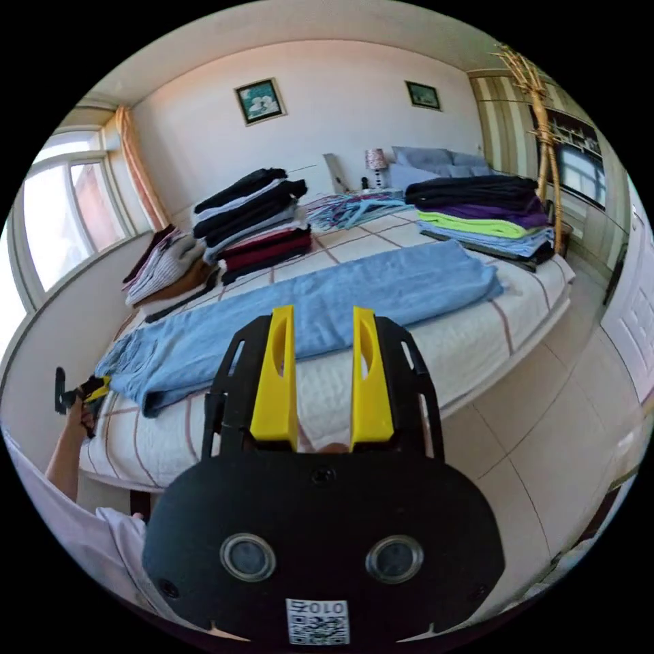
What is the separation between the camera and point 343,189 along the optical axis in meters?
1.926

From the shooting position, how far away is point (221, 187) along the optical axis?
1566mm

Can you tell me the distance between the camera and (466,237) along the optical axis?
0.415 m

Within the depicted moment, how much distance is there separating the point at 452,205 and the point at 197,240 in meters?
1.025

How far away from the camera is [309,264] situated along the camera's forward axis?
0.575 m

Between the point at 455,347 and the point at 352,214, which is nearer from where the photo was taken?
the point at 455,347

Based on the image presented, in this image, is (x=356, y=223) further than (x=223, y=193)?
Yes

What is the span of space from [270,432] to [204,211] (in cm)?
70.1

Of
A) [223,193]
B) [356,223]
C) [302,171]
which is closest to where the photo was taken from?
[223,193]

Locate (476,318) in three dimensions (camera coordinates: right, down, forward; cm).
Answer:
(26.1, -2.8, 27.6)

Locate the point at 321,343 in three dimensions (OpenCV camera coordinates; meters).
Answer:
(-0.011, 0.015, 0.306)

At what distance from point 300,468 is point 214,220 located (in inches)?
27.66

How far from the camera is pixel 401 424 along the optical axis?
0.063 metres

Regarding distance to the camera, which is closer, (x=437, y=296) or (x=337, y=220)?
(x=437, y=296)

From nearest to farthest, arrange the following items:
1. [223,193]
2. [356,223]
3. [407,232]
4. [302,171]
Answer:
[223,193] < [407,232] < [356,223] < [302,171]

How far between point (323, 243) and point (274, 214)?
0.778 ft

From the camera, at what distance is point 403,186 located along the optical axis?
1640mm

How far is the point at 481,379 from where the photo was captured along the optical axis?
231 millimetres

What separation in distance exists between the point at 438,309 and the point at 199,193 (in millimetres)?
2578

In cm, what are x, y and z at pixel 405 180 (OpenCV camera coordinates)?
(82.6, -165.1, 156.2)

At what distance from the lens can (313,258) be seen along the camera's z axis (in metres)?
0.609

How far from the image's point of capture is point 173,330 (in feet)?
1.558

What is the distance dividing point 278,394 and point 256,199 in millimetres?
620
